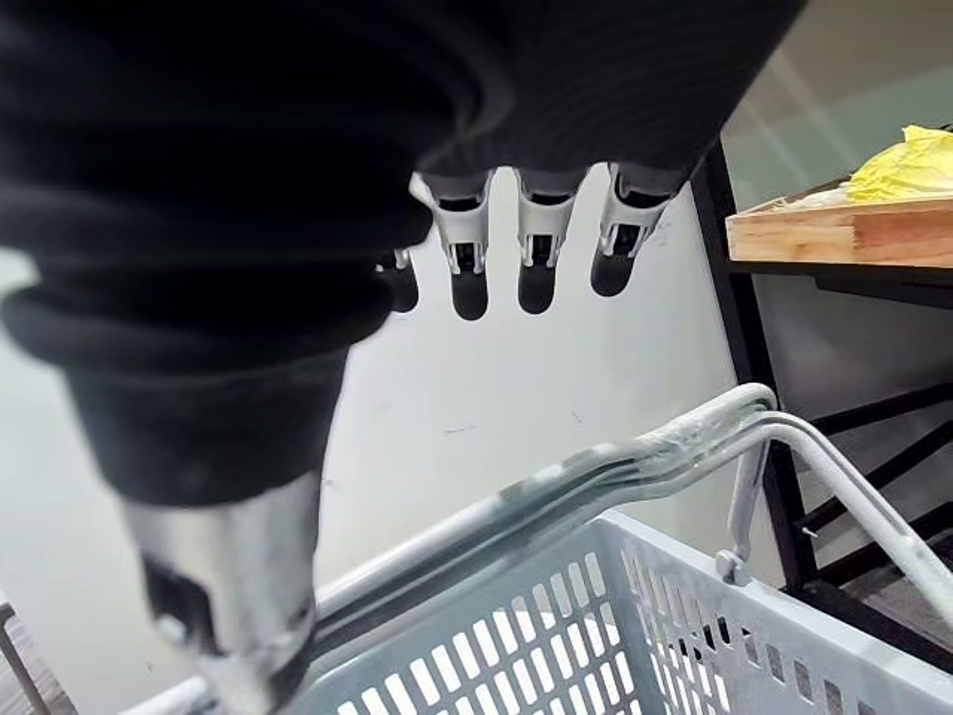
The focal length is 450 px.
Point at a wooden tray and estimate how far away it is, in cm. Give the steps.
Position in the image: (888, 231)
Endpoints: (839, 262), (840, 204)
Size in pixels = √((840 - 839)² + (262 - 204)²) = 58 px
True size ≈ 6.2 cm
Distance = focal length · true size / size in pixels = 450 · 6.2 / 58 = 48.1 cm
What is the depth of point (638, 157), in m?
0.080
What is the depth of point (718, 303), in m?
0.711
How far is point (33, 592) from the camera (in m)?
0.528
